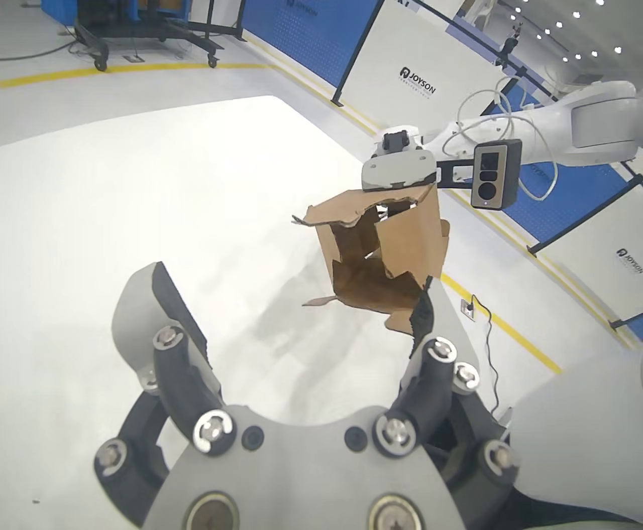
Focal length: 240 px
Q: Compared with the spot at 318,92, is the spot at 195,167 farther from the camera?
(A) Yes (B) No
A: (B) No
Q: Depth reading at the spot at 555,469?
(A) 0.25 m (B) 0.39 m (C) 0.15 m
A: (A) 0.25 m
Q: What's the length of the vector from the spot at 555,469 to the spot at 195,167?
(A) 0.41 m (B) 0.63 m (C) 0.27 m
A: (B) 0.63 m
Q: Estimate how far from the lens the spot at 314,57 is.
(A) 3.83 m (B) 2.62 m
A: (B) 2.62 m
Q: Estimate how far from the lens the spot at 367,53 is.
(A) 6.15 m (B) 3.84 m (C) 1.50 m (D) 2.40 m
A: (D) 2.40 m
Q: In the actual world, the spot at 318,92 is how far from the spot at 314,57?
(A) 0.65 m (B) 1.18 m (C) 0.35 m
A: (C) 0.35 m
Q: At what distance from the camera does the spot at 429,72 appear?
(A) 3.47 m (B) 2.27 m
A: (B) 2.27 m
